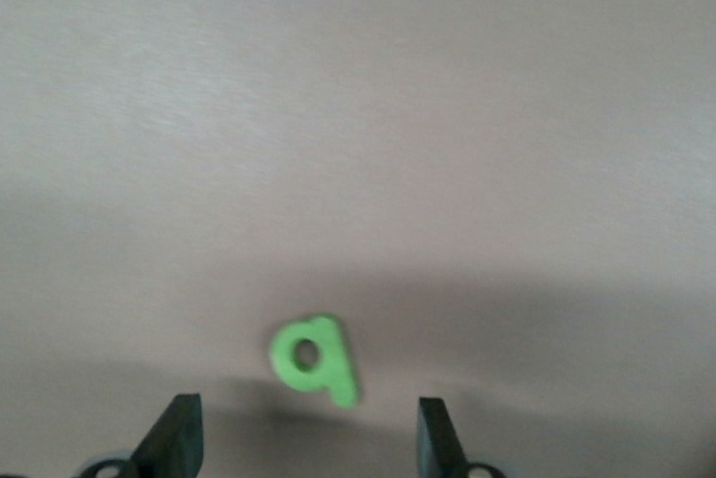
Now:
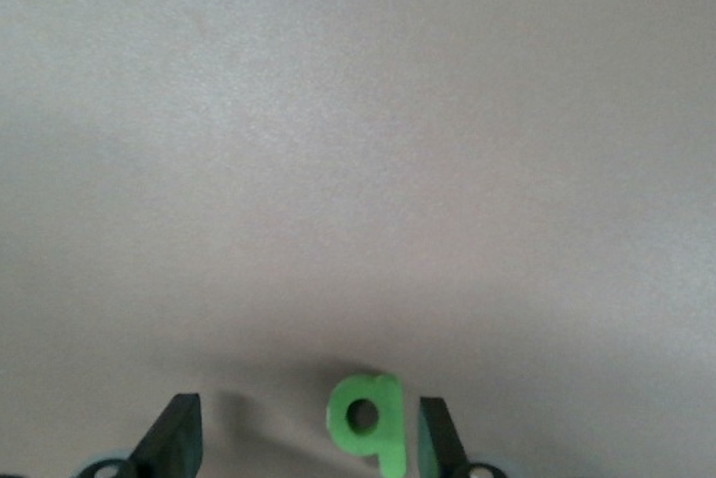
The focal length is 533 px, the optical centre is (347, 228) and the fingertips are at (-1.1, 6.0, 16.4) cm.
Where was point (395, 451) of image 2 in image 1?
[344, 381]
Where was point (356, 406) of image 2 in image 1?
[299, 347]
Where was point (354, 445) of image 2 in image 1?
[302, 382]
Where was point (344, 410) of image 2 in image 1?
[288, 351]
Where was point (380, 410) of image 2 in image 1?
[323, 346]
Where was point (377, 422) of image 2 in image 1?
[322, 358]
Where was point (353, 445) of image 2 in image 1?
[301, 382]
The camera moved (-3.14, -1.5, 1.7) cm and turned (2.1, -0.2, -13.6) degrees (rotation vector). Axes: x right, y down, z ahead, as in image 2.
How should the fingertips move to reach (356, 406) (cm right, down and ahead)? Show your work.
Match in image 1: (299, 347)
Lens distortion: small
With the camera's turn undone = (299, 347) rotated by (-2.1, 0.2, 13.6) degrees = (271, 353)
Disparity in x = 271 - 356 = -85 px
Pixels from centre = 271 - 347 = -76 px
Depth = (focal length * move right - pixels from centre * move ahead) / disparity = (533 * (-3.14) - (-76) * 1.7) / (-85) = (-1673.62 - (-129.2)) / (-85) = -1544.42 / (-85) = 18.2 cm
Right of the camera = (x - centre x) * depth / focal length = (356 - 347) * 18.2 / 533 = 0.3 cm
Down from the camera = (y - centre y) * depth / focal length = (406 - 228) * 18.2 / 533 = 6.1 cm
Offset = (right, down, depth) - fingertips = (0.3, 6.1, 18.2) - (-1.1, 6.0, 16.4) = (1.4, 0.1, 1.8) cm
If I closed now, would that point be between the fingertips? no
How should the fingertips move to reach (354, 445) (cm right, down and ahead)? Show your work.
Match in image 1: (302, 382)
Lens distortion: small
With the camera's turn undone = (302, 382) rotated by (-2.1, 0.2, 13.6) degrees = (266, 388)
Disparity in x = 266 - 354 = -88 px
Pixels from centre = 266 - 347 = -81 px
Depth = (focal length * move right - pixels from centre * move ahead) / disparity = (533 * (-3.14) - (-81) * 1.7) / (-88) = (-1673.62 - (-137.7)) / (-88) = -1535.92 / (-88) = 17.5 cm
Right of the camera = (x - centre x) * depth / focal length = (354 - 347) * 17.5 / 533 = 0.2 cm
Down from the camera = (y - centre y) * depth / focal length = (445 - 228) * 17.5 / 533 = 7.1 cm
Offset = (right, down, depth) - fingertips = (0.2, 7.1, 17.5) - (-1.1, 6.0, 16.4) = (1.3, 1.1, 1.1) cm
If I closed now, would that point be between the fingertips? maybe
